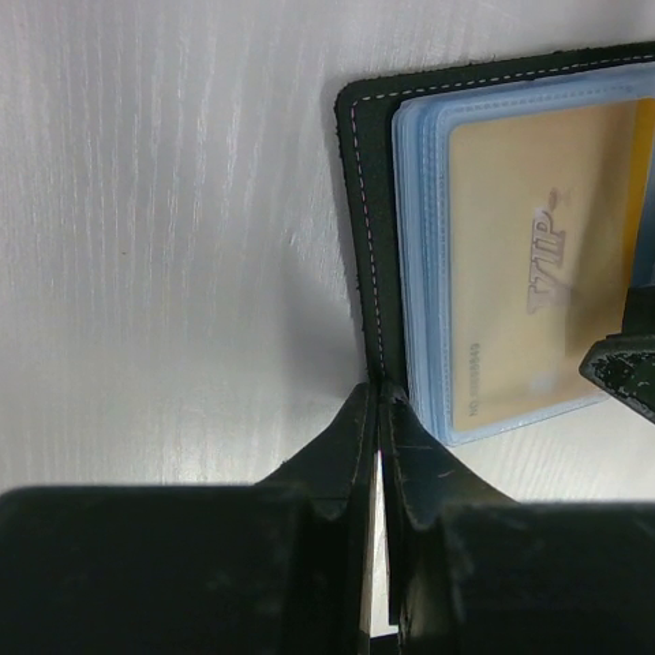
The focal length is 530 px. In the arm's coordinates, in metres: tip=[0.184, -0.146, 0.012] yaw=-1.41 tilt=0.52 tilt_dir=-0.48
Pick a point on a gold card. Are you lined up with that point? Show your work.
Gold card: at (549, 184)
Where the gripper would land: (375, 391)
Offset right in the image ≈ 0.039 m
Offset up in the image ≈ 0.058 m
Image right, in the arm's axes = (cos(yaw), sin(yaw)) = (cos(-1.41), sin(-1.41)) = (0.160, -0.987)
Image up, in the arm's axes = (-sin(yaw), cos(yaw)) = (0.987, 0.160)
Move = offset right * image right + offset up * image up = 0.039 * (0.160, -0.987) + 0.058 * (0.987, 0.160) = (0.063, -0.029) m
Target = tip + move = (0.184, -0.146) + (0.063, -0.029) = (0.247, -0.175) m
Length of the move = sqrt(0.063^2 + (-0.029)^2) = 0.069 m
Lined up (within 0.02 m)? 0.069 >= 0.02, so no
